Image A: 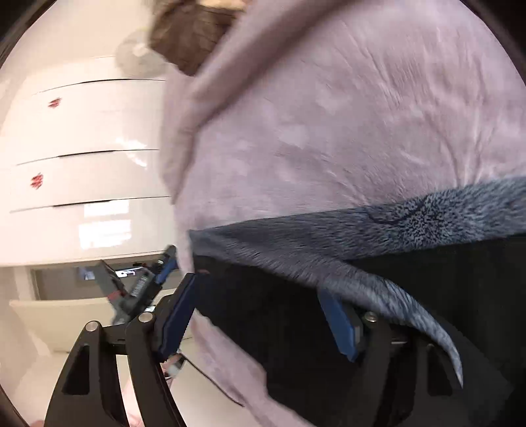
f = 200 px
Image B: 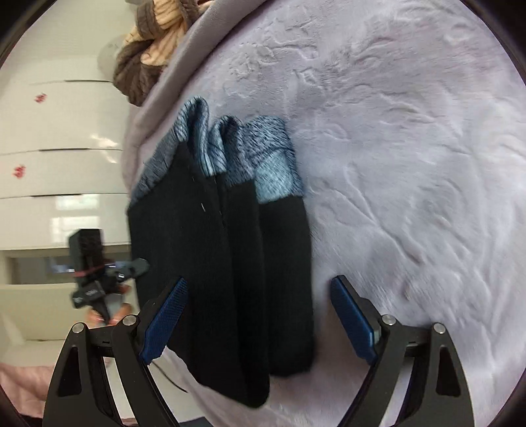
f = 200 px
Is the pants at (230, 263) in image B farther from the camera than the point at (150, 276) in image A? No.
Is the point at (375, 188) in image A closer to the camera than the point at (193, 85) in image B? Yes.
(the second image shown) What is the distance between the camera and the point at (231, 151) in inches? 4.6
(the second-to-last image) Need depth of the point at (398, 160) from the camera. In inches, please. 3.3
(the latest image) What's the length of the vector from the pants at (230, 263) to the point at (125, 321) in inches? 2.5
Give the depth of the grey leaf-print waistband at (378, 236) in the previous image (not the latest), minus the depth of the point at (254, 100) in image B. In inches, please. -1.9
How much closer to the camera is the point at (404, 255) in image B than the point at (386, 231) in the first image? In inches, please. 0.8
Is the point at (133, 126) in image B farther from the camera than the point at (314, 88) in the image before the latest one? Yes.
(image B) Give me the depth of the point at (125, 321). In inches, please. 2.6
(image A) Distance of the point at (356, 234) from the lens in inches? 4.4
